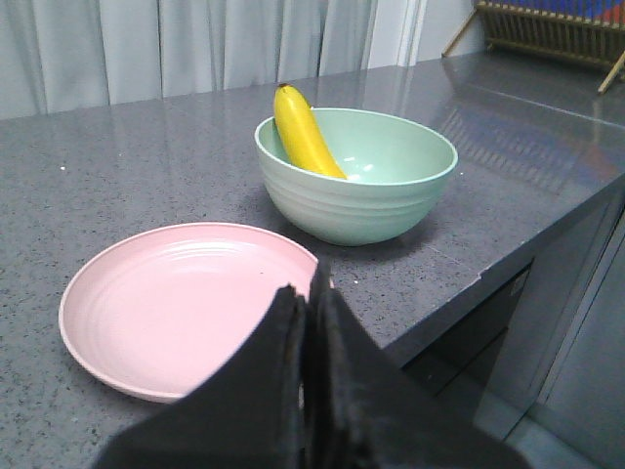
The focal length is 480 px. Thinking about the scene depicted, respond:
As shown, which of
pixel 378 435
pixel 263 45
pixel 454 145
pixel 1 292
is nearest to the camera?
pixel 378 435

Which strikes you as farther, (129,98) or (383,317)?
(129,98)

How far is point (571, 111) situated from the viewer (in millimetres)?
1004

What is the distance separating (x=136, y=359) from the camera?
0.326 m

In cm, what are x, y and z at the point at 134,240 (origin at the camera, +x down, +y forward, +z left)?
(2.4, 41.2, 15.3)

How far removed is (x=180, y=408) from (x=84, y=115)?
2.511ft

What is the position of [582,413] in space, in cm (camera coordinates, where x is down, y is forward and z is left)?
(49.9, 119.8, -66.8)

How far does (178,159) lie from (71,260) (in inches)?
9.31

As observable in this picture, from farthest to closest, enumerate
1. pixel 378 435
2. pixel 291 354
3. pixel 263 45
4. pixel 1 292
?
pixel 263 45 > pixel 1 292 > pixel 291 354 > pixel 378 435

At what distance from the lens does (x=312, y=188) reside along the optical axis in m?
0.399

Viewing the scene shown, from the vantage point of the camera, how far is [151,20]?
782 mm

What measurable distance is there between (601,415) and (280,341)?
135.9 centimetres

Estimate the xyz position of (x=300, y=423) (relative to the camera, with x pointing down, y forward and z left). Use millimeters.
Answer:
(37, 85, 2)

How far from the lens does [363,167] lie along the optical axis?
0.564m

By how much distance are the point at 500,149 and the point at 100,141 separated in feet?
1.970

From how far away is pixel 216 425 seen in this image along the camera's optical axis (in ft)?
0.201

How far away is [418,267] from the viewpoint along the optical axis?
46.0 centimetres

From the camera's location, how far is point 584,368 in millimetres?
1157

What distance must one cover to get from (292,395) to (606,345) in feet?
4.089

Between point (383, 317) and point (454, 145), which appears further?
point (454, 145)

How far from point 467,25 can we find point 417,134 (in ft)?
3.418

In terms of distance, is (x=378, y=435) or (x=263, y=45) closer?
(x=378, y=435)

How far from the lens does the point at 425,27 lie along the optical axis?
1.268 m
